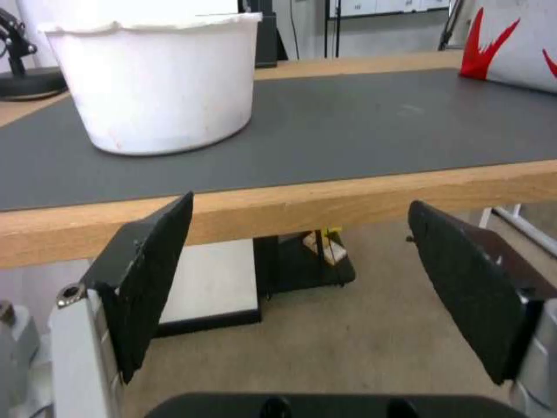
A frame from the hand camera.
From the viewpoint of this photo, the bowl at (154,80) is 25.1 cm away.
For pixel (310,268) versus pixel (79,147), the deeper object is pixel (310,268).
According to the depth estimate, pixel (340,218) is 23.6 cm from the camera.
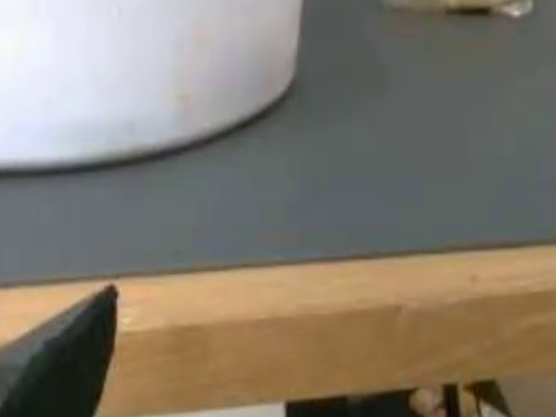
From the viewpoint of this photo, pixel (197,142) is 29.6 cm away.
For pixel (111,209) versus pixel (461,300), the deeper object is pixel (111,209).
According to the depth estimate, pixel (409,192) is 24.9 cm from the camera.
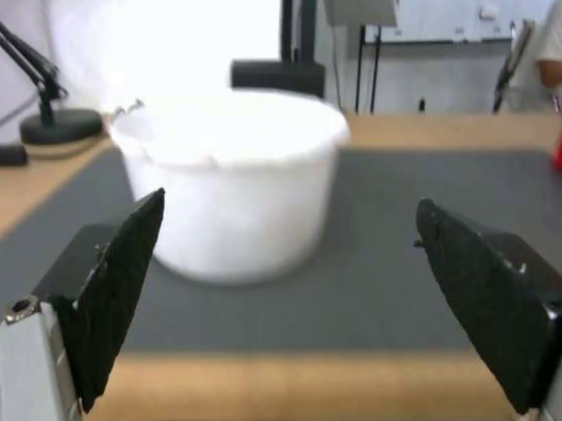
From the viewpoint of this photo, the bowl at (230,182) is 24.6 cm away.
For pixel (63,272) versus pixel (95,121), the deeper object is pixel (95,121).
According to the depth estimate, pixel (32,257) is 31.6 cm from the camera.
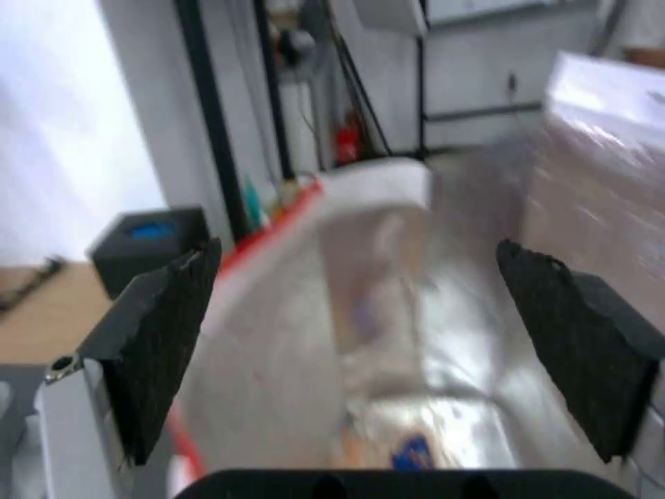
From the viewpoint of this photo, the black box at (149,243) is 67.8 cm away.
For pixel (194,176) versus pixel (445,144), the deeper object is pixel (445,144).
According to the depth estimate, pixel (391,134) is 307.1 cm from the camera.
